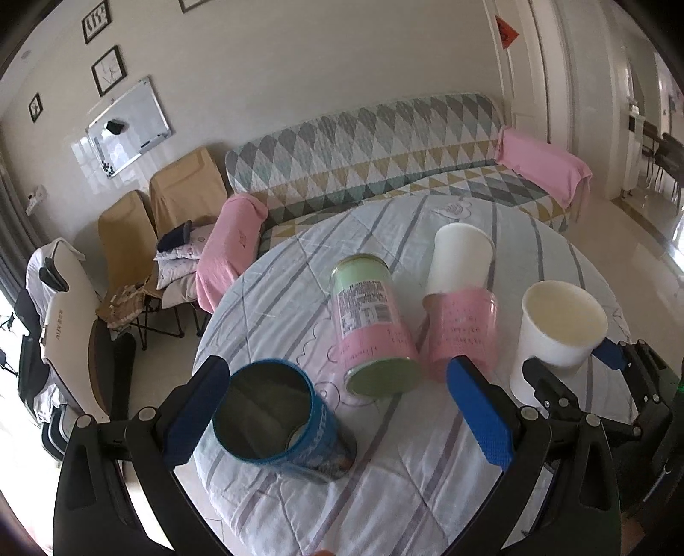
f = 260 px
Q1. Which of the green-lidded can at column 378, row 356 or the white cup at column 464, row 252 is the shorter distance from the camera? Use a full sentence.
A1. Of the green-lidded can at column 378, row 356 and the white cup at column 464, row 252, the lower depth value goes to the green-lidded can.

Q2. I'm about to grab the green-lidded can at column 378, row 356. How wide is it? Use a full sentence.
A2. To grasp the green-lidded can at column 378, row 356, the gripper must open about 2.1 in.

Q3. Depth estimate for the blue tin cup at column 272, row 419, please. Use a full sentence.
A3. The blue tin cup at column 272, row 419 is at a depth of 6.4 in.

